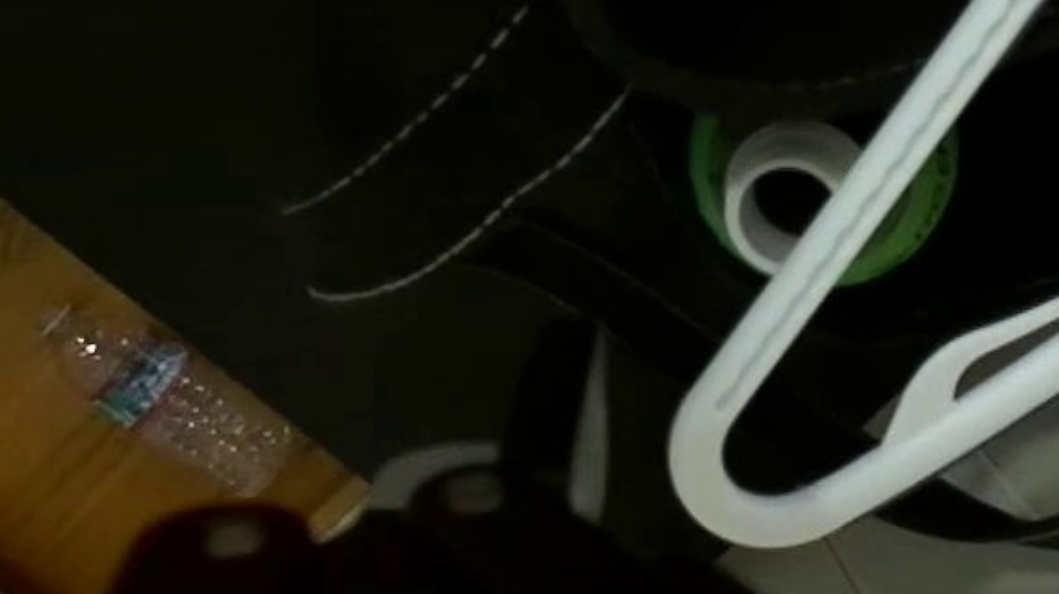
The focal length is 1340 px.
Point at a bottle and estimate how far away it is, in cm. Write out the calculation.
Pixel: (139, 372)
Opposite edges: (45, 322), (282, 462)
Span in pixels = √((282 - 45)² + (462 - 322)²) = 275 px
Actual span ≈ 20.1 cm
Distance = focal length × actual span / span in pixels = 1340 × 20.1 / 275 = 97.9 cm
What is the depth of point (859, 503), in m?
0.270
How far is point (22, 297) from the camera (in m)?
0.962
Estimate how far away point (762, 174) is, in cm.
28.6
